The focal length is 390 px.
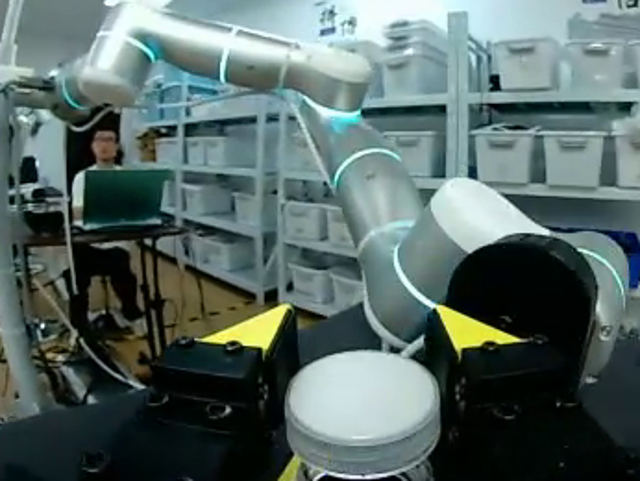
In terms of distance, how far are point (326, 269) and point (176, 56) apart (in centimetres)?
171.9

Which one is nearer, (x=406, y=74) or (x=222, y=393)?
(x=222, y=393)

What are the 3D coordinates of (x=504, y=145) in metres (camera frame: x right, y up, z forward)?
(0.785, 0.394, 1.497)

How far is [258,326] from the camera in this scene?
11.0cm

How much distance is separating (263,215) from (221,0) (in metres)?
2.299

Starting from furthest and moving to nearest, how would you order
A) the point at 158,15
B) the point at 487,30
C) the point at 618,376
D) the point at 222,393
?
the point at 487,30 → the point at 158,15 → the point at 618,376 → the point at 222,393

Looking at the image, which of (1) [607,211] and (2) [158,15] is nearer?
(2) [158,15]

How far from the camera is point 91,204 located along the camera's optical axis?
1.225m

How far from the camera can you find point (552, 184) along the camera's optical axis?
4.613 ft

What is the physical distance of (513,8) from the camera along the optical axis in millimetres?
1725

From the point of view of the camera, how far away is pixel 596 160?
124.5 centimetres

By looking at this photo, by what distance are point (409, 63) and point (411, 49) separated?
0.074 m

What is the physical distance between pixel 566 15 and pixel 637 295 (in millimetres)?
1514

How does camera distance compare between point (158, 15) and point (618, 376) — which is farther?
point (158, 15)

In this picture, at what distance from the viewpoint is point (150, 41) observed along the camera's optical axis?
0.537 metres

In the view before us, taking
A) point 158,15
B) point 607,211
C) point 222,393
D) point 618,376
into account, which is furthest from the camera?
point 607,211

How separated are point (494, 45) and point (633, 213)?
1137mm

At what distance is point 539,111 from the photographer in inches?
67.31

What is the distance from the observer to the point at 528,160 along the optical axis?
1.454 meters

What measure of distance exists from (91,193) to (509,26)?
2.225m

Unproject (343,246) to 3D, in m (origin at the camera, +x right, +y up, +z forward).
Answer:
(0.124, -0.035, 2.112)

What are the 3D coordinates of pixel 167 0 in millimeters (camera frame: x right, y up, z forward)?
(-1595, 2260, 3101)

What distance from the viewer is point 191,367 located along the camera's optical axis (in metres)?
0.083
